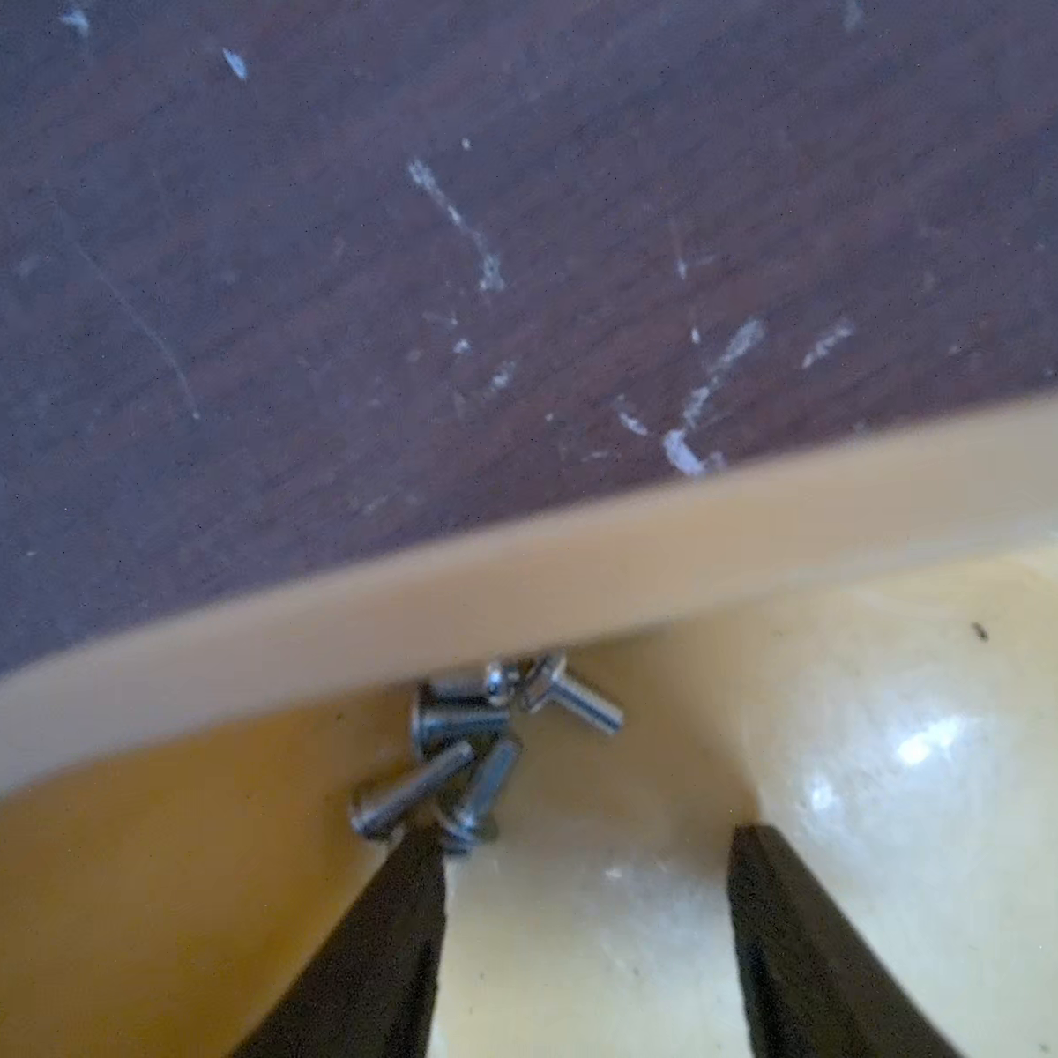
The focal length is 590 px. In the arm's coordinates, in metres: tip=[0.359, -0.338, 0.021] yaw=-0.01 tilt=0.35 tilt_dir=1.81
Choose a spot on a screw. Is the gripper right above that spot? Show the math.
Screw: at (387, 802)
Going straight down, the gripper lands at: (582, 831)
Offset right in the image ~ -0.033 m
Offset up in the image ~ 0.006 m
Image right, in the arm's axes = (cos(yaw), sin(yaw)) = (cos(-0.01), sin(-0.01)) = (1.000, -0.010)
Image up, in the arm's axes = (-sin(yaw), cos(yaw)) = (0.010, 1.000)
Move = offset right * image right + offset up * image up = -0.033 * (1.000, -0.010) + 0.006 * (0.010, 1.000) = (-0.033, 0.006) m
New position = tip + move = (0.359, -0.338) + (-0.033, 0.006) = (0.326, -0.332) m
Length of the move = sqrt((-0.033)**2 + 0.006**2) = 0.034 m
Lined up (within 0.02 m)? 0.034 >= 0.02, so no
